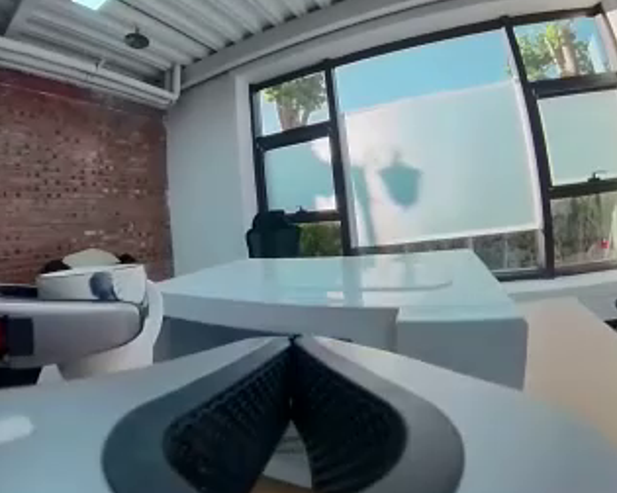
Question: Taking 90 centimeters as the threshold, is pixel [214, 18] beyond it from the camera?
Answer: yes

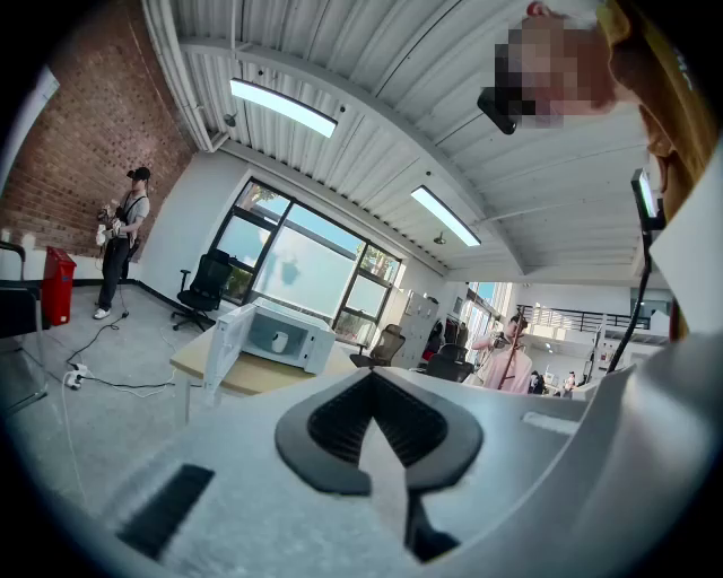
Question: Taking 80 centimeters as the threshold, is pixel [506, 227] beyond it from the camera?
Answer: yes

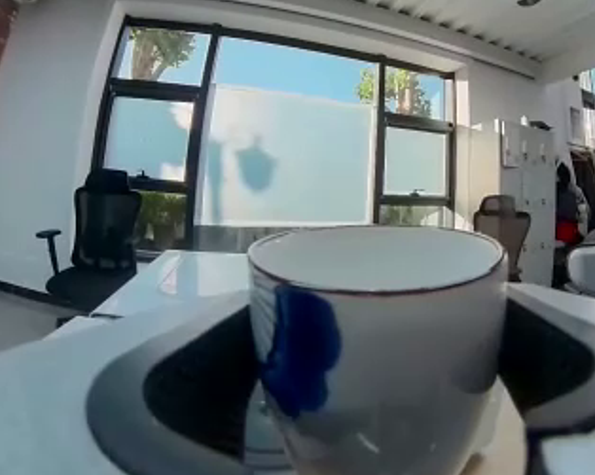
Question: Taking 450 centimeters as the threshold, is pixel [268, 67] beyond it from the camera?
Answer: no

